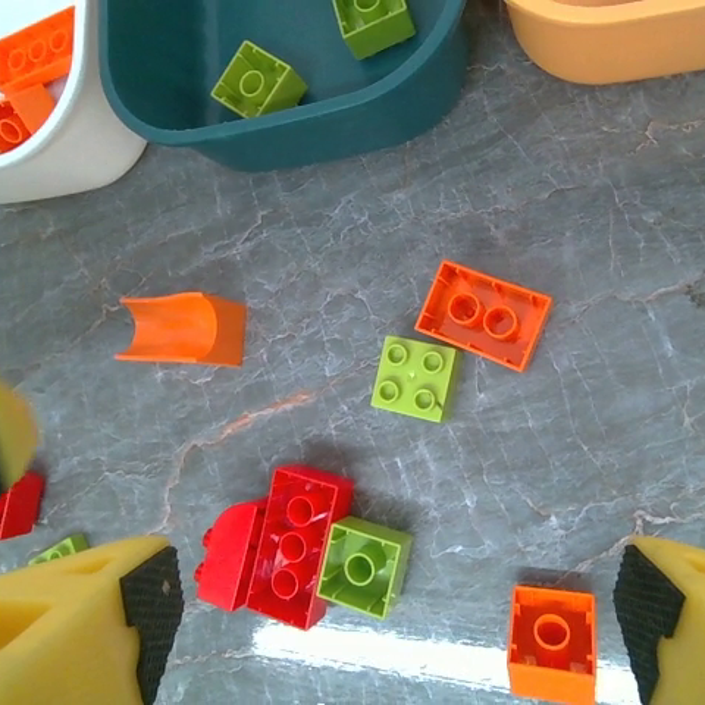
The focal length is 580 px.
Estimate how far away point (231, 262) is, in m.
0.297
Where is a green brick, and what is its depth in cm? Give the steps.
Location: (363, 564)
Endpoints: (323, 554), (403, 579)
Size in pixels = √((403 − 323)² + (579 − 554)²) = 84 px
Physical size ≈ 3.5 cm
Distance = focal length × physical size / size in pixels = 580 × 3.5 / 84 = 24.2 cm
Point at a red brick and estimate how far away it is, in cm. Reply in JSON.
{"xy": [298, 542], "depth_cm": 25.2}
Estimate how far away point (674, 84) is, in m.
0.241
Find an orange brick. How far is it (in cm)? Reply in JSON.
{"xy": [485, 315], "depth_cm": 23.3}
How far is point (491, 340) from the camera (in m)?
0.241
